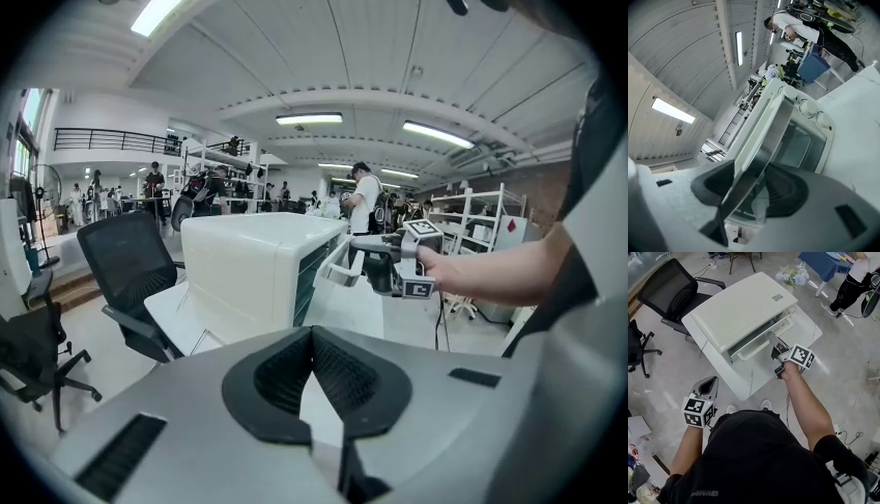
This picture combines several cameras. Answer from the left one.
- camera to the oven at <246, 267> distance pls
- About 20.2 cm.
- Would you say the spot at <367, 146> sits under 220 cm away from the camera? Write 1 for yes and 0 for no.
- 0
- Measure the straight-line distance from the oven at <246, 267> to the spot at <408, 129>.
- Around 384.9 cm.
